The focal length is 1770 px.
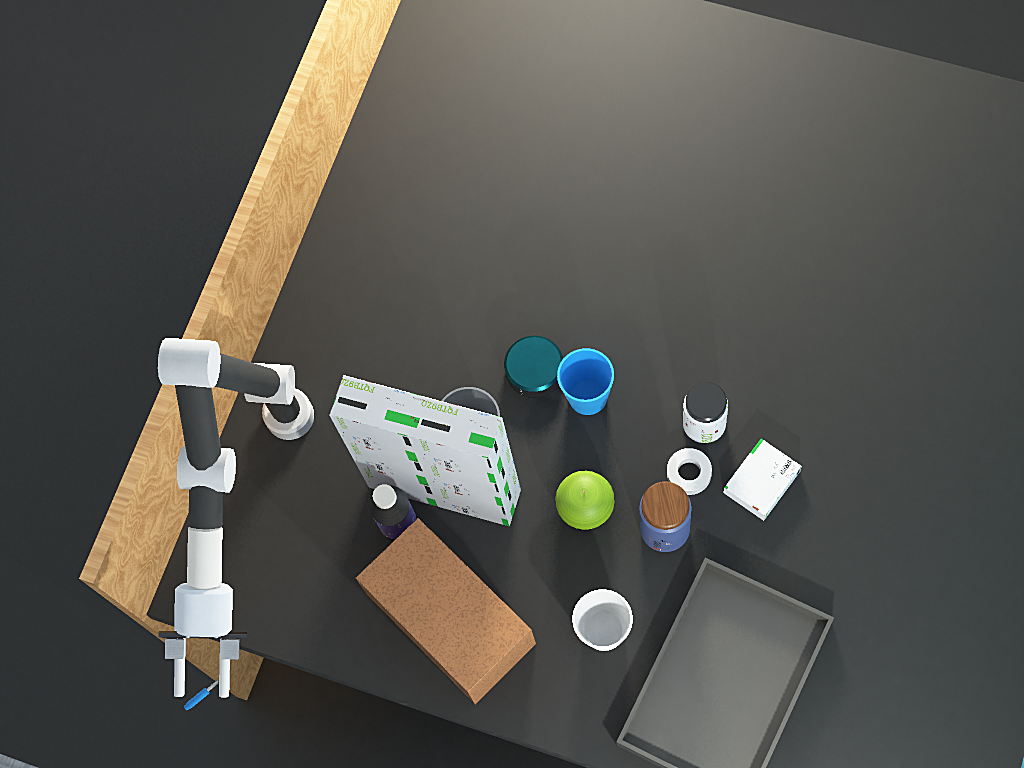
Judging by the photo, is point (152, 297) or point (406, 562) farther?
point (152, 297)

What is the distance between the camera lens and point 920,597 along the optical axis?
2.39 metres

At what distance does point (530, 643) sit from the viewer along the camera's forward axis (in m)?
2.38

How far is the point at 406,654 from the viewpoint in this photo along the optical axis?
241.9 cm

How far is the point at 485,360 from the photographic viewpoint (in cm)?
255.4

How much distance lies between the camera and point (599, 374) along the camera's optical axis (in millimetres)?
2499

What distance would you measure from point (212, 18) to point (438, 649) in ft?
5.65

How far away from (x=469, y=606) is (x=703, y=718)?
347 mm

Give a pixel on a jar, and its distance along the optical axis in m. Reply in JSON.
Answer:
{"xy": [665, 516], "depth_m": 2.324}

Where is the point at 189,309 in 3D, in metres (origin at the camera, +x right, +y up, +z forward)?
(-0.610, 0.141, 3.345)

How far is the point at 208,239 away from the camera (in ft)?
11.13

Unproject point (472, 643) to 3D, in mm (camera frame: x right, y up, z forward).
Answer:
(-52, -340, 2318)

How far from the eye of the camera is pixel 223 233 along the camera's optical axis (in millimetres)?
3393

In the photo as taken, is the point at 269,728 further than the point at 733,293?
Yes

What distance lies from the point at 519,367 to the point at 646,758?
1.876 feet

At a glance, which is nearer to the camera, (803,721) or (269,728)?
(803,721)

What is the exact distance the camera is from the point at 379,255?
262.2 cm

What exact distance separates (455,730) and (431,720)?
4.5 centimetres
